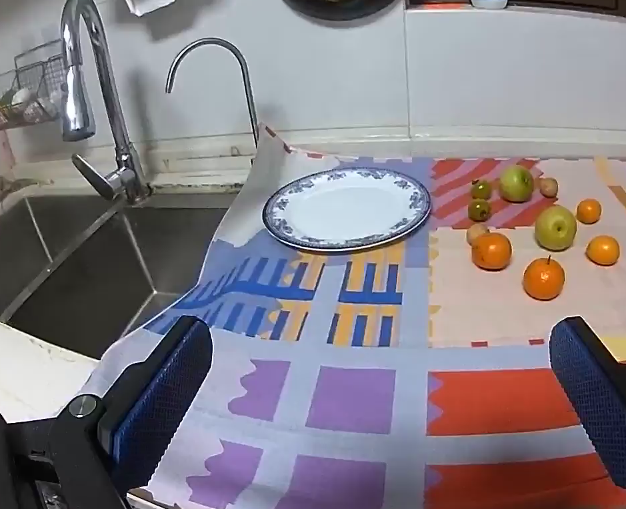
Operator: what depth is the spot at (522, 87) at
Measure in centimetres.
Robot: Approx. 53 centimetres.
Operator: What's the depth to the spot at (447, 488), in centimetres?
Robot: Approx. 22 centimetres.
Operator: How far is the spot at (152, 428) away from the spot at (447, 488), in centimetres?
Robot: Approx. 22 centimetres.
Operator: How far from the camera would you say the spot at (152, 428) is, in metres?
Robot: Approx. 0.08 metres.
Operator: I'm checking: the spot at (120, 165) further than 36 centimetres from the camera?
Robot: Yes.
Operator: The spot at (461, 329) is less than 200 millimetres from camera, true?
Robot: No.
